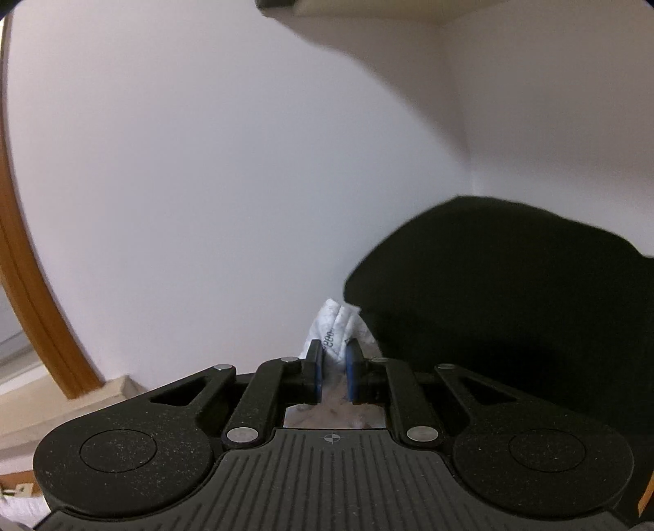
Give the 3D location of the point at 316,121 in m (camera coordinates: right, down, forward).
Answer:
(-0.019, -0.186, 0.349)

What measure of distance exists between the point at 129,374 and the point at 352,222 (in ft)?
1.153

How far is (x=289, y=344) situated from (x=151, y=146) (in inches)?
11.77

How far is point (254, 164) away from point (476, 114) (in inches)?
13.50

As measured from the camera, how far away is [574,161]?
281 millimetres

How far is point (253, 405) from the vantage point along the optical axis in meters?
0.068

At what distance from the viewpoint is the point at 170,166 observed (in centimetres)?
28.9

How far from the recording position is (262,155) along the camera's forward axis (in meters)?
0.331

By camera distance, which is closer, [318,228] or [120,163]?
[120,163]

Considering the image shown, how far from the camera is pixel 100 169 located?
25.2cm

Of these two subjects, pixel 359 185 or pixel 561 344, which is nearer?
pixel 561 344

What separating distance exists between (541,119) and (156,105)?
1.557 feet

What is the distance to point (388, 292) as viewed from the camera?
10.84 inches

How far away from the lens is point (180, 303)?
32.3 centimetres

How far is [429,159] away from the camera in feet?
1.424

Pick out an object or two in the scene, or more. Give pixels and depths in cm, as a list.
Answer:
- shelf (351, 8): 26.3 cm

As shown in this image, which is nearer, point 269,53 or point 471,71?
point 269,53

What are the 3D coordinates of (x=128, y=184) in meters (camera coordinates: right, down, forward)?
(-0.222, -0.096, 0.271)
